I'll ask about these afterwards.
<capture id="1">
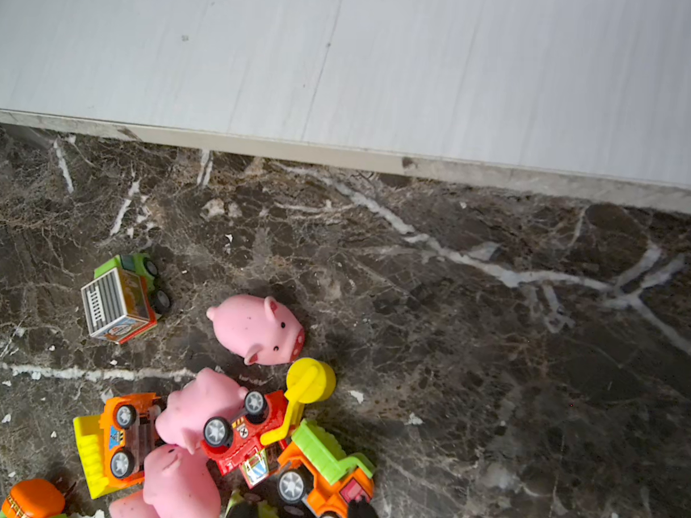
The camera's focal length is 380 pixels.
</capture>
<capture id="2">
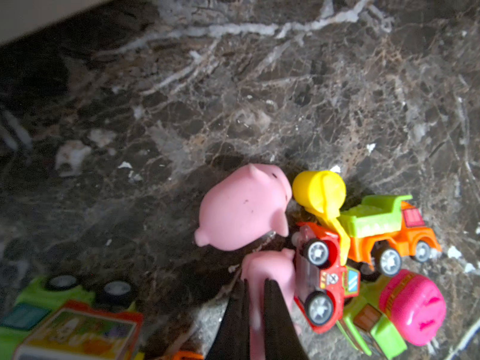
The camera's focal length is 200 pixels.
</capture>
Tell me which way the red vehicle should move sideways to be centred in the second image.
Left
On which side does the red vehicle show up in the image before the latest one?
Left
